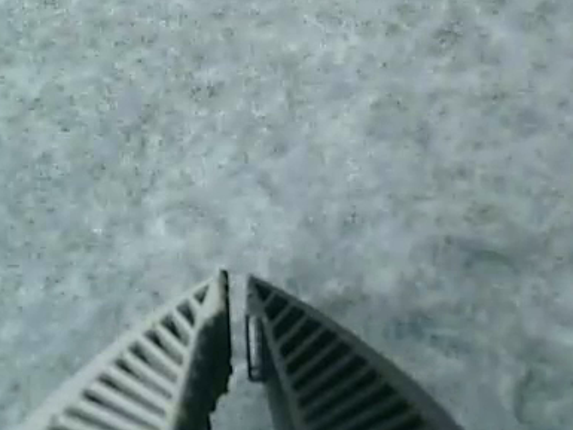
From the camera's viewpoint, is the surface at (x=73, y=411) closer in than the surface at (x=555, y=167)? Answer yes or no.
yes

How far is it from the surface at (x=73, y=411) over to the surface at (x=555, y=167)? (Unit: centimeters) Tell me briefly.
About 14.0cm.

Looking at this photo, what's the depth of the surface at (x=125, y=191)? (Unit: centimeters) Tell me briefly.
17.3cm, roughly.

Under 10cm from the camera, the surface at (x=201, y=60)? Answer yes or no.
no

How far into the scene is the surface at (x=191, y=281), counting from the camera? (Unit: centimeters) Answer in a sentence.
It's roughly 16.2cm from the lens.

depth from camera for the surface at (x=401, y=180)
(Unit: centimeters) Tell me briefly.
17.6cm, roughly.

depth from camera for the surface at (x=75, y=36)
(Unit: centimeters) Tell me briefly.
19.3cm, roughly.

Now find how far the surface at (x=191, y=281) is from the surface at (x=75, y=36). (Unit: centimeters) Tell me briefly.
Just about 8.3cm.

